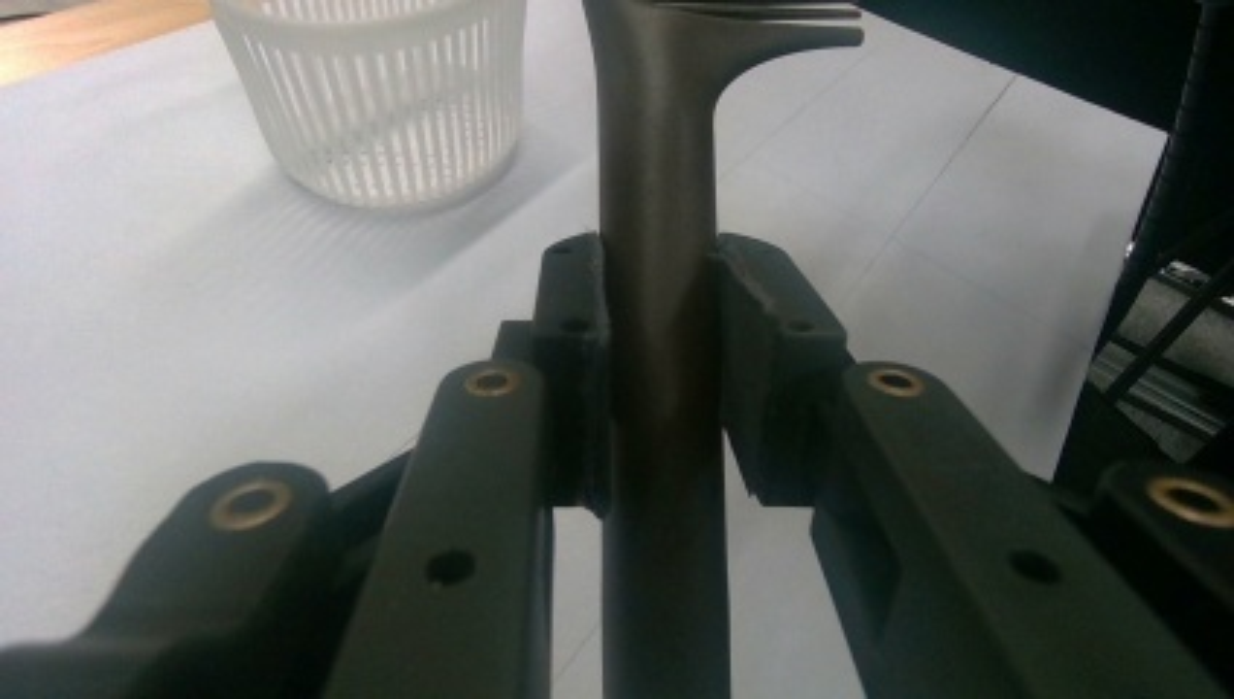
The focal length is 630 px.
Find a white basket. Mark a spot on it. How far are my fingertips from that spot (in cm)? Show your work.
Where the fingertips would meet: at (645, 322), depth ≈ 10.8 cm
White basket: at (382, 80), depth ≈ 23.9 cm
Forward = object depth - fingertip depth = 23.9 - 10.8 = 13.1 cm
Right of the fingertips ≈ -9.4 cm
Down from the fingertips ≈ -9.8 cm
Distance = √(forward² + right² + down²) = √(13.1² + (-9.4)² + (-9.8)²) = 18.9 cm
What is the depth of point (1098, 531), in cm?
6.6
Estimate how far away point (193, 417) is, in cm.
22.5
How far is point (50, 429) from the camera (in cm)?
21.6
